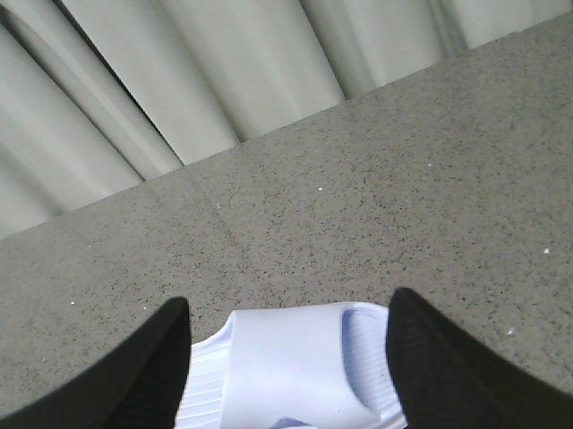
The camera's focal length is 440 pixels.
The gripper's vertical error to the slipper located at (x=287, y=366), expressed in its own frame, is 0.12 m down.
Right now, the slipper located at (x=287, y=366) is 0.17 m from the gripper tips.
